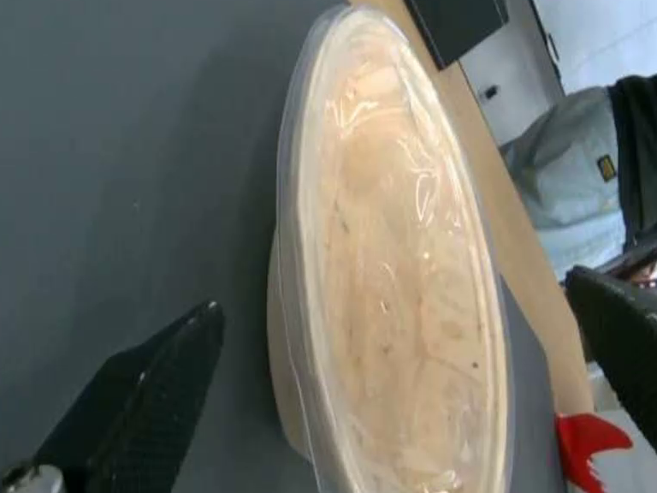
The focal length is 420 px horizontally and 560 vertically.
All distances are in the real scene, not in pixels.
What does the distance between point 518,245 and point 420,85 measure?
0.540 m

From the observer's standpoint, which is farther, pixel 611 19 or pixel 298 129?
pixel 611 19

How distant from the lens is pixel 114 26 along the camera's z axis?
179mm

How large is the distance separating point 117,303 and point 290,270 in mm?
67

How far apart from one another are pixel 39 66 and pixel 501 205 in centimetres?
63.9

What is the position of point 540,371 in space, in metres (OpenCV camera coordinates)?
(0.312, 0.139, 0.584)

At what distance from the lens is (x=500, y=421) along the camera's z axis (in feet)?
0.618

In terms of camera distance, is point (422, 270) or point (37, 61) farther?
point (422, 270)

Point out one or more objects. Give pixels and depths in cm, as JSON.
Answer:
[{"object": "lidded container", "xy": [393, 288], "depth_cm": 21.9}]

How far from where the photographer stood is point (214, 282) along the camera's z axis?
18.2cm

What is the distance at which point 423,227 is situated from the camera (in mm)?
230

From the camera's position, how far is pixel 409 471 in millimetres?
165

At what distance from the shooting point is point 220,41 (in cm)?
22.9

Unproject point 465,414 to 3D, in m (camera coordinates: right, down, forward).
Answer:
(0.065, 0.059, 0.189)

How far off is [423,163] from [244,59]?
0.362 feet

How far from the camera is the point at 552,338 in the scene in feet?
2.321

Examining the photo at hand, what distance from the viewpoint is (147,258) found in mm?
162

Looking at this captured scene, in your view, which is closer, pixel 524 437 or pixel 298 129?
pixel 298 129
